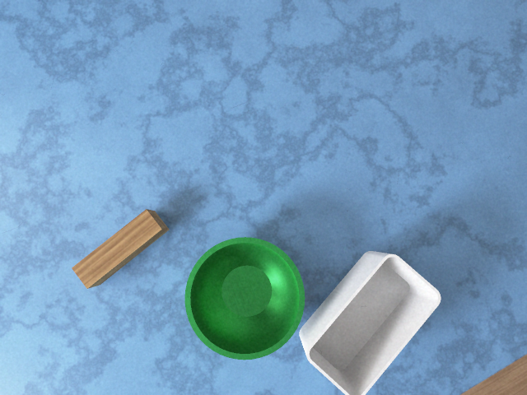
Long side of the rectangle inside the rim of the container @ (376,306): 9.3 cm
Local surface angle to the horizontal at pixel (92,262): 0 deg
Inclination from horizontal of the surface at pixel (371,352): 90 deg
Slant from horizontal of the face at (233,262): 39 deg
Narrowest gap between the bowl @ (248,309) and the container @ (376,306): 1.0 cm
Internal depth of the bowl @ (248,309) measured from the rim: 3.2 cm
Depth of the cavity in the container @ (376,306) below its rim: 5.0 cm
